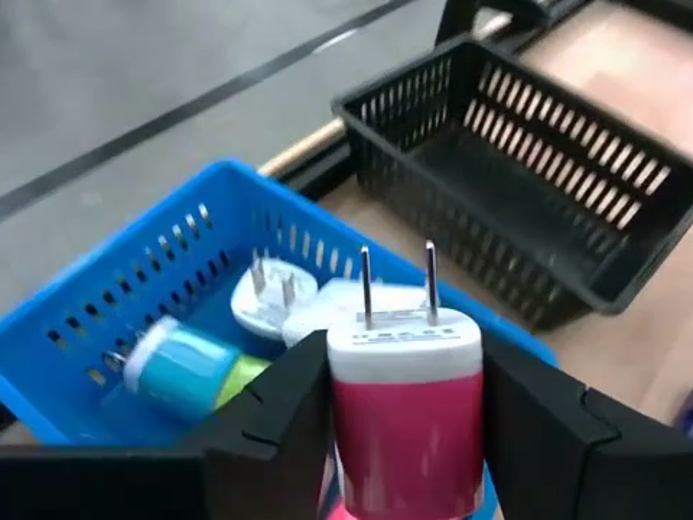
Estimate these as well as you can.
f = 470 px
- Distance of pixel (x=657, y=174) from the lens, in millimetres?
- 226 millimetres
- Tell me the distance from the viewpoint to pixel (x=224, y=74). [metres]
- 1.670 metres
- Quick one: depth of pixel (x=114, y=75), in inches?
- 64.3 inches
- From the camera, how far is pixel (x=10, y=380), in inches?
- 5.6 inches
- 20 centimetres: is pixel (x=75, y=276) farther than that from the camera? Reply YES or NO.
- NO
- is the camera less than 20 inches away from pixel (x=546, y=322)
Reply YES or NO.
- YES
